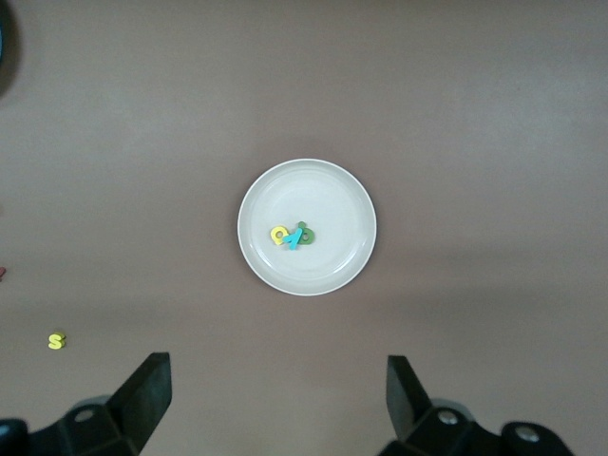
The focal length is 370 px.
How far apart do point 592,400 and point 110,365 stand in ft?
2.560

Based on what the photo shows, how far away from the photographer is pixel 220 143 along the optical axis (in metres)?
0.531

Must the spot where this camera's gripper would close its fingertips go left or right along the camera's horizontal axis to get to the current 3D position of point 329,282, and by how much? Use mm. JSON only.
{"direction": "right", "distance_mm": 45}

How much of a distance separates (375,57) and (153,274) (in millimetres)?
456

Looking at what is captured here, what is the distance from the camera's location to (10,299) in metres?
0.567

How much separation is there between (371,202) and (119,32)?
1.409 ft

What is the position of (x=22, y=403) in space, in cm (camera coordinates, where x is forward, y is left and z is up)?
(59.4, 46.2, -28.3)

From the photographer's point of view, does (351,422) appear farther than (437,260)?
Yes

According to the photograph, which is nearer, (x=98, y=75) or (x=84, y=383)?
(x=98, y=75)

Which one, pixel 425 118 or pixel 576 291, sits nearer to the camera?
pixel 425 118

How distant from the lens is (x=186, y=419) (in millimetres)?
599

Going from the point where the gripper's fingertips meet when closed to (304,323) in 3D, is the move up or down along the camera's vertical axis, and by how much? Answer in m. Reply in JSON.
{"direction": "down", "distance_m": 0.087}

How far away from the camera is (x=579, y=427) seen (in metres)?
0.599

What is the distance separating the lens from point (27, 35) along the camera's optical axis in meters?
0.508

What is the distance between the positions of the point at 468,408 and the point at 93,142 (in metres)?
0.713

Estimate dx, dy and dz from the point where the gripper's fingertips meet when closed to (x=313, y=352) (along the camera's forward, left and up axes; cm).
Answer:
(41.7, -2.3, -13.6)

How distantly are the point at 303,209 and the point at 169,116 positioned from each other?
234 mm

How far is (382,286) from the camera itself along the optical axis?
1.848ft

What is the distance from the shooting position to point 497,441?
0.100 meters

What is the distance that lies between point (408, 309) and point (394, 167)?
21.8 cm

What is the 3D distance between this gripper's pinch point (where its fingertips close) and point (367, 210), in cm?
38.6

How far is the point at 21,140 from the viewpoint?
0.529m

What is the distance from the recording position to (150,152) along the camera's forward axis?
53.2 centimetres

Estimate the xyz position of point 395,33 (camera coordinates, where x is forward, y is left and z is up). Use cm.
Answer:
(50.8, -12.4, 27.3)

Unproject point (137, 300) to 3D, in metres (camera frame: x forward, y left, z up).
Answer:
(0.567, 0.262, -0.110)
